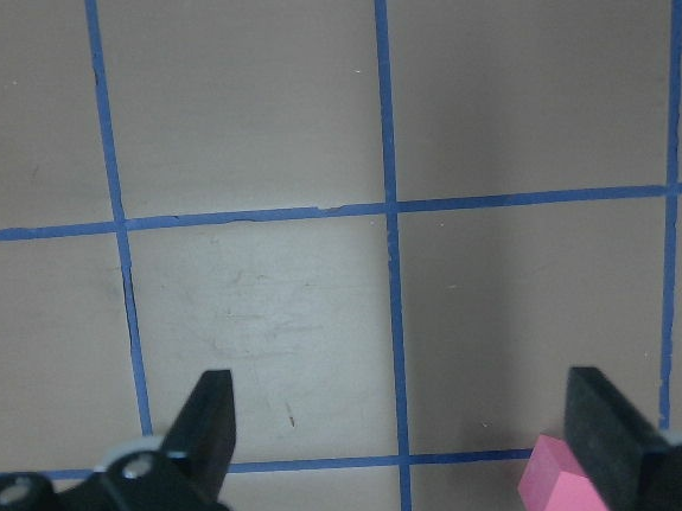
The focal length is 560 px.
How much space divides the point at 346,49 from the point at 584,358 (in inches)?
13.46

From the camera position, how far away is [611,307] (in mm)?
485

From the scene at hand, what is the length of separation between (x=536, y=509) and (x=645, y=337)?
17.9cm

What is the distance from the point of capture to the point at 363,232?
19.03 inches

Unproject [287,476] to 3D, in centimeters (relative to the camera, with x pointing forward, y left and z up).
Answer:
(53.1, 5.0, -20.9)

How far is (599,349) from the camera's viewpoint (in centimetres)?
49.3

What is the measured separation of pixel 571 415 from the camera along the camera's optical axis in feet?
0.460

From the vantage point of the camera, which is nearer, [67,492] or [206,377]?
[67,492]

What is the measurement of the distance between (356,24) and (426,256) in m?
0.203

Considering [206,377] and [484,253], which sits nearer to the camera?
[206,377]

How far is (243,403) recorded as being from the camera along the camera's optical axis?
51.9cm

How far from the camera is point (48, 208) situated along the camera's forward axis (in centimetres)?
49.4

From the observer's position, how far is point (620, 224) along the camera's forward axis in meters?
0.470

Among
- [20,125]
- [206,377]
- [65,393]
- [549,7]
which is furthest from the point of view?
[65,393]

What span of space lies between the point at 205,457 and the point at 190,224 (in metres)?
0.390

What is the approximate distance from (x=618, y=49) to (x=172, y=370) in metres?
0.476

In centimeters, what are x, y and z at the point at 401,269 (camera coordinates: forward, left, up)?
(48.8, -5.3, -1.2)

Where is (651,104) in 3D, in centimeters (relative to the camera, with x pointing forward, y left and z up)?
(45.0, -25.9, 12.5)

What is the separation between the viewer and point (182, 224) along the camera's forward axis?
1.608 ft

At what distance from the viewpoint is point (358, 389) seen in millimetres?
511

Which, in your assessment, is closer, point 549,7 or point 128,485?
point 128,485

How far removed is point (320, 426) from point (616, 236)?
1.032 ft

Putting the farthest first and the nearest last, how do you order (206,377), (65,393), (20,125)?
(65,393) > (20,125) > (206,377)
